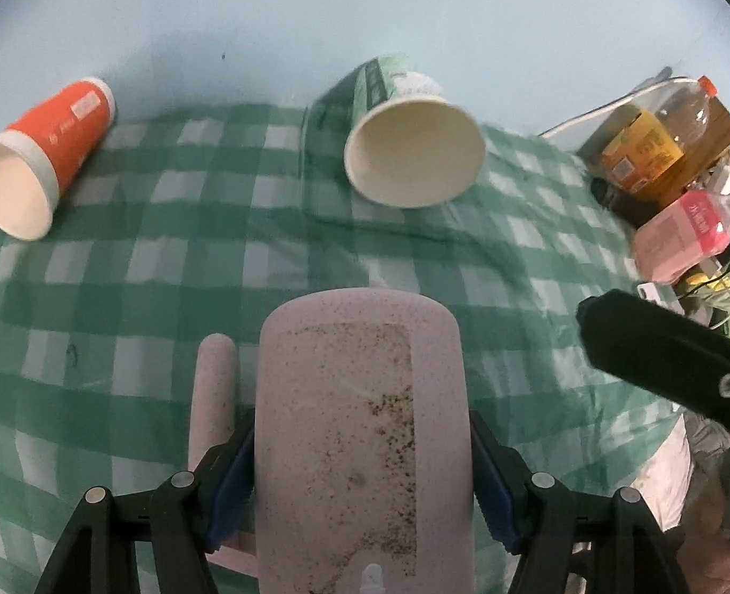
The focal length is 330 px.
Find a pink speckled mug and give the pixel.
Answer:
(358,449)

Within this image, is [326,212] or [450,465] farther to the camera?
[326,212]

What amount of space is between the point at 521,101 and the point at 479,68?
7.9 centimetres

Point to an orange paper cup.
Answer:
[43, 155]

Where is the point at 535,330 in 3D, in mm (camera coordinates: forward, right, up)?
(212, 123, -22)

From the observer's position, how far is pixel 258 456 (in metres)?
0.085

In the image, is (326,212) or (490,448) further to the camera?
(326,212)

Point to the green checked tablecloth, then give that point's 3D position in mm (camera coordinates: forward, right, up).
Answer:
(151, 289), at (150, -116, 7)

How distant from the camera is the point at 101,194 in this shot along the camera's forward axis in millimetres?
163

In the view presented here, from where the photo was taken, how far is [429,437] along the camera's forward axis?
7.8cm

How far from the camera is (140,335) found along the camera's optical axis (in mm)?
139

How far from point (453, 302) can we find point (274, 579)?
0.175 metres

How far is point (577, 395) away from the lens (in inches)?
7.84

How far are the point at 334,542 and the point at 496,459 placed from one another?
0.049 meters

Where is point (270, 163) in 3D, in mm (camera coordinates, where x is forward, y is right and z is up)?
(209, -65, 94)

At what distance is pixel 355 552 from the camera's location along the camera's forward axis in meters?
0.062

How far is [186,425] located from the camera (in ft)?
0.422

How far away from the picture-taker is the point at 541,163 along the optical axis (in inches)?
12.77

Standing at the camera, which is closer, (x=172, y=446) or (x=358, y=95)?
(x=172, y=446)

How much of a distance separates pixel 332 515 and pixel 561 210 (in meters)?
0.346

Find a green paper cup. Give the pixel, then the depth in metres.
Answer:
(411, 139), 0.227 metres
